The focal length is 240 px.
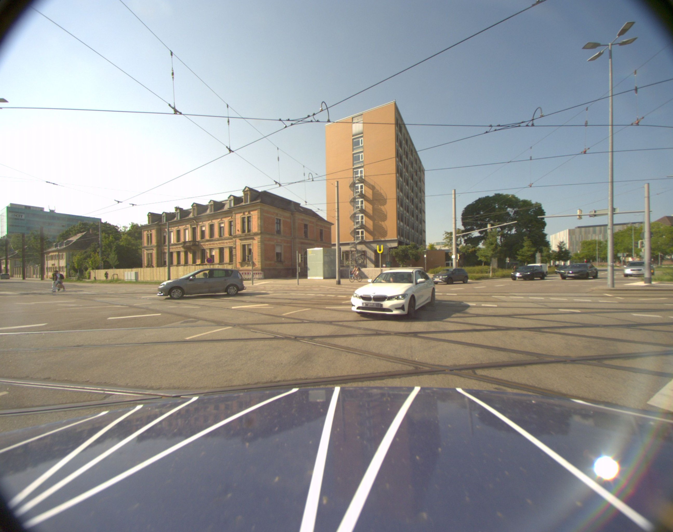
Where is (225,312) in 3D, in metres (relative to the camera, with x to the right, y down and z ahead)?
(-4.37, 1.68, 9.17)

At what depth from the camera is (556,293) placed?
12.2 metres

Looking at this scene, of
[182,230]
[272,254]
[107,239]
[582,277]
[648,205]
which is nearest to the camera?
[648,205]

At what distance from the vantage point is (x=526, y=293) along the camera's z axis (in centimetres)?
1222

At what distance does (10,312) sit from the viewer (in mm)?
9562

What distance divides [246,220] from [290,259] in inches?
352

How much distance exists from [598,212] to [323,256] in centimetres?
2643

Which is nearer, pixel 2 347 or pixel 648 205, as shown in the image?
pixel 2 347

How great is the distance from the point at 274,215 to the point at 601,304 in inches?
1363

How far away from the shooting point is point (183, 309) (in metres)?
9.92

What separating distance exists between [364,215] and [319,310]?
49.3 m

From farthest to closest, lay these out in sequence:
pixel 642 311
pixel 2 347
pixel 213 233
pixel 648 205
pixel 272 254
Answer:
pixel 213 233 > pixel 272 254 > pixel 648 205 > pixel 642 311 > pixel 2 347

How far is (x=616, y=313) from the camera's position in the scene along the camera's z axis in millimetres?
7091

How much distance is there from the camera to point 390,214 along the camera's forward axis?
5283 cm

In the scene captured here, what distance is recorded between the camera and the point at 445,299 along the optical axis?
34.5ft

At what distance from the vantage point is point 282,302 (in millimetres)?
11432

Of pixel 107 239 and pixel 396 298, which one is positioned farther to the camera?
pixel 107 239

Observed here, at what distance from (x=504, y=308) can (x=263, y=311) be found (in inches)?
339

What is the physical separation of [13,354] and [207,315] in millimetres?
4225

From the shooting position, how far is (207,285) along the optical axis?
512 inches

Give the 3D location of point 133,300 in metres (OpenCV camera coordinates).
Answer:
(-11.52, 1.79, 13.32)

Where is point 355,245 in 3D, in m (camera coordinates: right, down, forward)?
(4.30, -5.53, 57.46)

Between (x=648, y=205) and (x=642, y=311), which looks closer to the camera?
(x=642, y=311)
